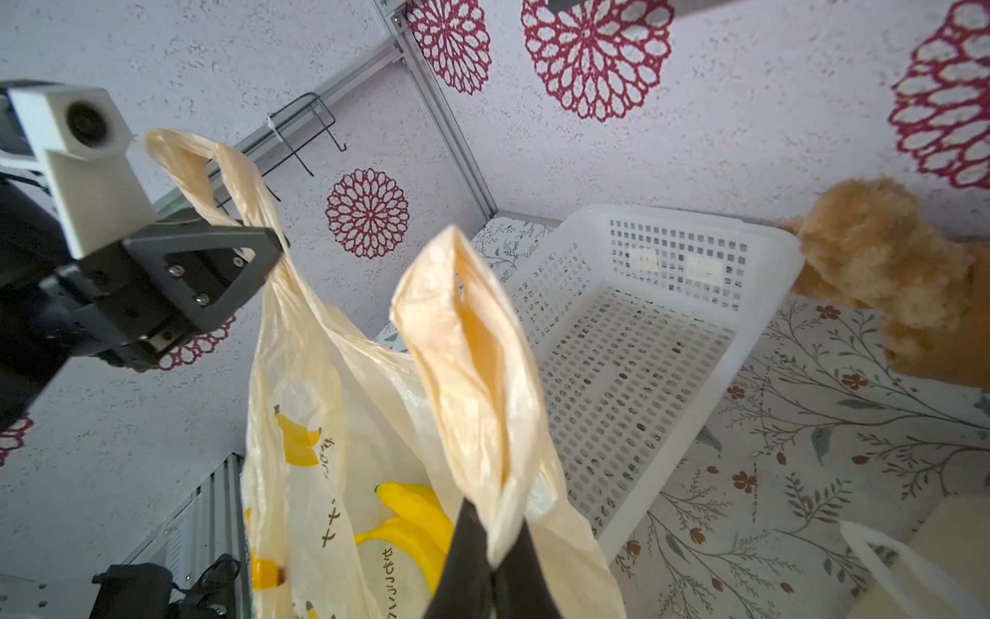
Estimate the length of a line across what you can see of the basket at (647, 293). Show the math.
Actual size: about 26.2 cm
Edges: (512, 275), (715, 406)
Size in the image = sqrt((715 - 512)^2 + (406 - 275)^2) = 242 px
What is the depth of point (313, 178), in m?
0.640
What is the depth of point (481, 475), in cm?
7.4
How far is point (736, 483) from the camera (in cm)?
30.3
